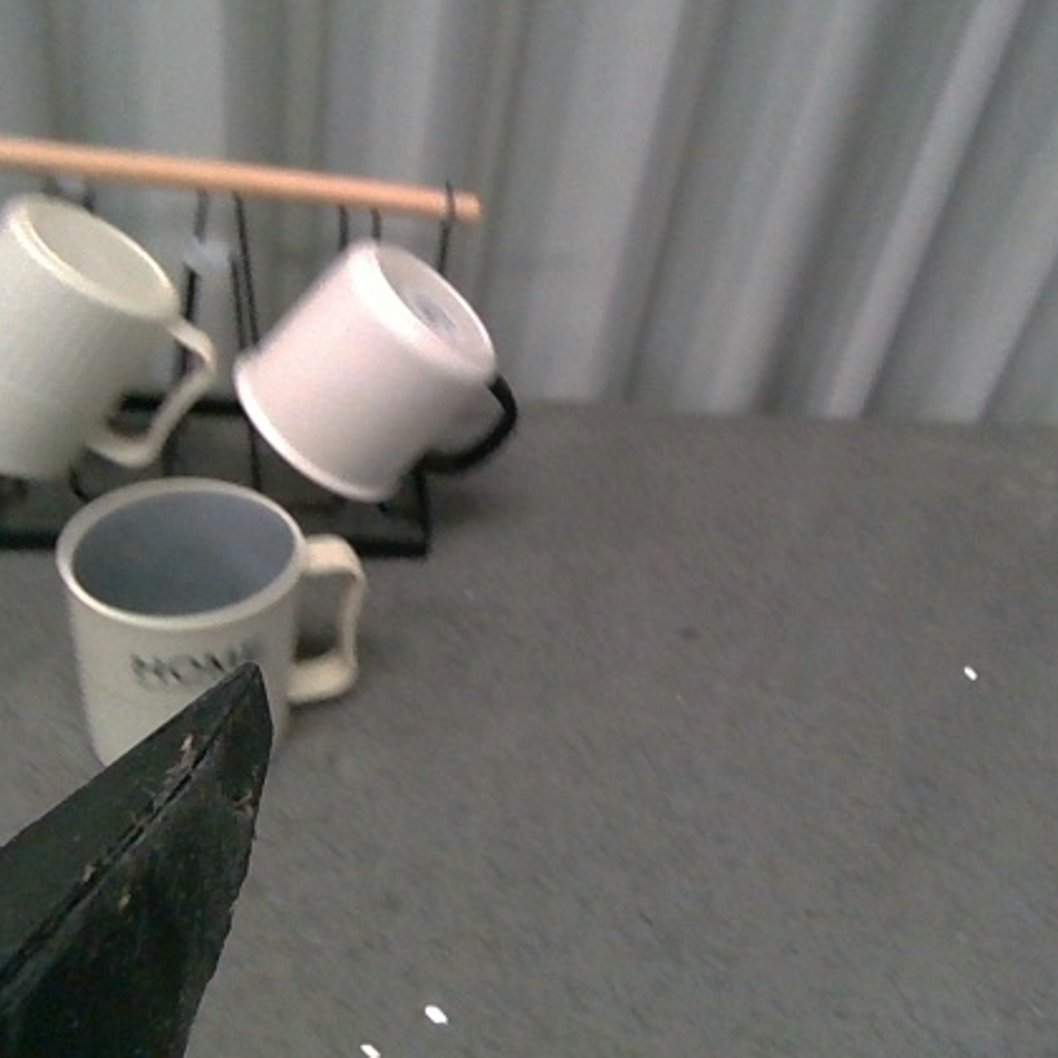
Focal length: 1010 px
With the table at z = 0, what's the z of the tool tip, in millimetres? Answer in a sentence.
The tips are 271 millimetres up.
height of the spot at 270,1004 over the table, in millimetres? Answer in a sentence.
It's 0 millimetres up.
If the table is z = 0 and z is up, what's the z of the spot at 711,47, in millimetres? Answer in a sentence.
Its height is 244 millimetres.
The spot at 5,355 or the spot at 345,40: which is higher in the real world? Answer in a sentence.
The spot at 345,40 is higher.
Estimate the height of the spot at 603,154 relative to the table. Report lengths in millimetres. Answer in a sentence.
Its height is 174 millimetres.
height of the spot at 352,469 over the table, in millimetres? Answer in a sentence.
It's 76 millimetres up.
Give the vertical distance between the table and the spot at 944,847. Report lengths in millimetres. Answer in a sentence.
It's 0 millimetres up.
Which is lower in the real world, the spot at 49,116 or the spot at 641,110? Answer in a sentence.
The spot at 49,116 is lower.
